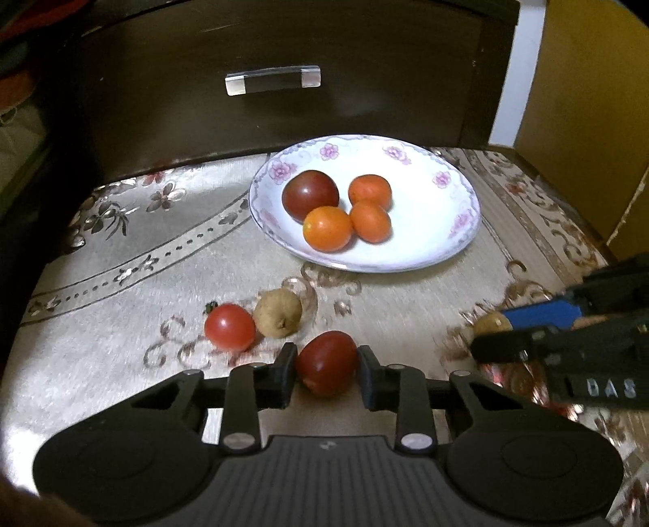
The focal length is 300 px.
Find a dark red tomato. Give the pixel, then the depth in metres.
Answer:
(326,361), 0.134 metres

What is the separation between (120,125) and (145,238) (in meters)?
0.145

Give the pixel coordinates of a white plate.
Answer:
(446, 243)

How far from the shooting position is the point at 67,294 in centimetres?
19.0

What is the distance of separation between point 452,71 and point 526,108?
0.671 metres

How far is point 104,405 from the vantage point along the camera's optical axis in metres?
0.139

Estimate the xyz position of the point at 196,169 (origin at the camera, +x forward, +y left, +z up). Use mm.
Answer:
(292, 142, 122)

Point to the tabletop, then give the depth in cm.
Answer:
(121, 324), 17.8 cm

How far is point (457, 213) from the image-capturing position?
0.224m

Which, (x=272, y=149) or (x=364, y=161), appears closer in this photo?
(x=364, y=161)

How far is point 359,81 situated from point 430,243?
189 mm

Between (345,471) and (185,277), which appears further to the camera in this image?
(185,277)

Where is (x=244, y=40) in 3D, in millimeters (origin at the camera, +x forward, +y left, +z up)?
(209, 77, 226)

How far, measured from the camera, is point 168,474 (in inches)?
1.79

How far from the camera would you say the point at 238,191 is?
27.3cm

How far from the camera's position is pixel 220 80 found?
0.236 metres

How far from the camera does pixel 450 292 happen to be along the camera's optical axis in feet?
0.658

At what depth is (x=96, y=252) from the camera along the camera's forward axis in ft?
0.732

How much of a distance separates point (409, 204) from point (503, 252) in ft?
0.306
